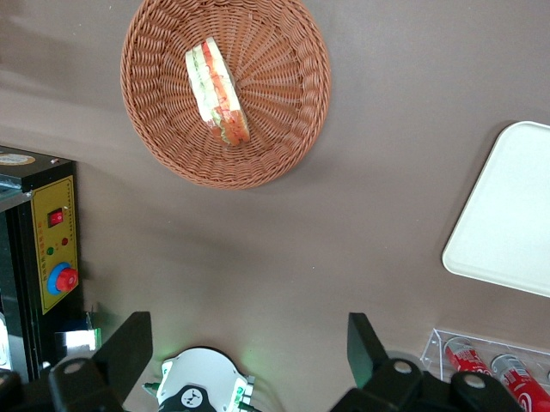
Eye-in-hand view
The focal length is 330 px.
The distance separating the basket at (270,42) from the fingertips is 42.6 centimetres.
